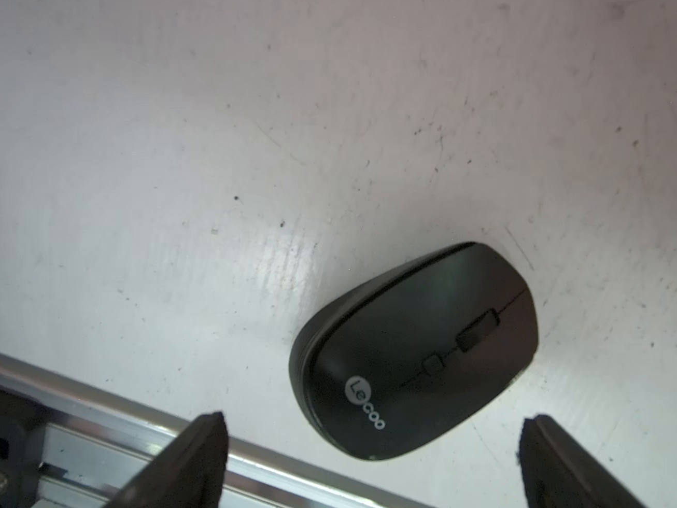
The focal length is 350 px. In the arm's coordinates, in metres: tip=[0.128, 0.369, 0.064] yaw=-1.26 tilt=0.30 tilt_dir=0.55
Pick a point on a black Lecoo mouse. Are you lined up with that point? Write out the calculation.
Black Lecoo mouse: at (417, 354)
Spot straight below the gripper: (390, 368)
Error right in the image ≈ 0.009 m
Error up in the image ≈ 0.005 m
Image right, in the arm's axes = (cos(yaw), sin(yaw)) = (cos(-1.26), sin(-1.26)) = (0.306, -0.952)
Image up, in the arm's axes = (-sin(yaw), cos(yaw)) = (0.952, 0.306)
Move = error right · image right + error up · image up = 0.009 · (0.306, -0.952) + 0.005 · (0.952, 0.306) = (0.008, -0.007) m
New position = tip + move = (0.128, 0.369) + (0.008, -0.007) = (0.136, 0.362) m
Length of the move = √(0.008² + (-0.007)²) = 0.011 m
Lined up (within 0.02 m)? 0.011 < 0.02, so yes
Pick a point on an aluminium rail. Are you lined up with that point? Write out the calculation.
Aluminium rail: at (276, 472)
Spot straight below the gripper: (390, 368)
Error right in the image ≈ -0.054 m
Error up in the image ≈ -0.064 m
Image right, in the arm's axes = (cos(yaw), sin(yaw)) = (cos(-1.26), sin(-1.26)) = (0.306, -0.952)
Image up, in the arm's axes = (-sin(yaw), cos(yaw)) = (0.952, 0.306)
Move = error right · image right + error up · image up = -0.054 · (0.306, -0.952) + (-0.064) · (0.952, 0.306) = (-0.077, 0.032) m
New position = tip + move = (0.128, 0.369) + (-0.077, 0.032) = (0.051, 0.401) m
Length of the move = √((-0.077)² + 0.032²) = 0.083 m
Lined up (within 0.02 m)? 0.083 ≥ 0.02, so no
